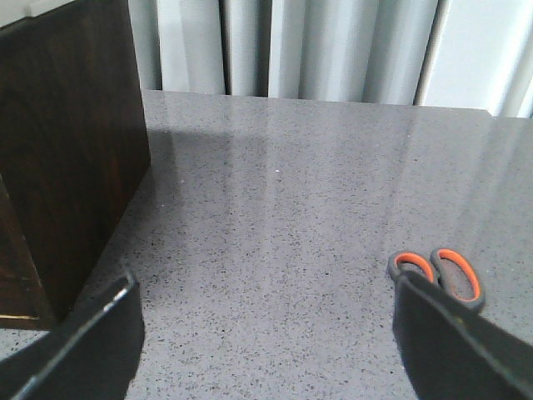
Question: Is the scissors at 434,270 less than 20 cm away from the gripper tips or not?
Answer: No

